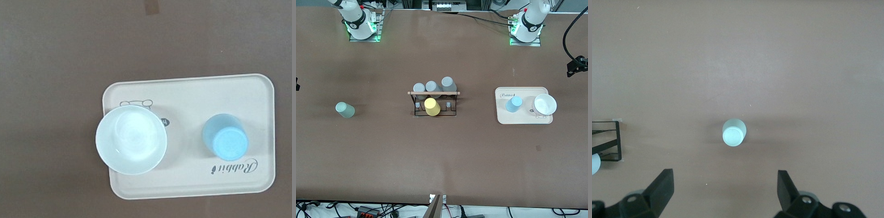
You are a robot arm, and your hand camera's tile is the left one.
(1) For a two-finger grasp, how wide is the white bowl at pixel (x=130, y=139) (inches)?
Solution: The white bowl at pixel (x=130, y=139): about 4.7 inches.
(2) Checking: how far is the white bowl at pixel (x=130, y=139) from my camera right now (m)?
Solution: Depth: 0.564 metres.
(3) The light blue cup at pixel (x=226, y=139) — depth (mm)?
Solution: That's 482 millimetres.
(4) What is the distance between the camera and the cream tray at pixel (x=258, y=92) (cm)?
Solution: 56.0 centimetres.
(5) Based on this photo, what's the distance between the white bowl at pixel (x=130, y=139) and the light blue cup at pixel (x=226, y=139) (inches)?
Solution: Around 6.9 inches, point to point.
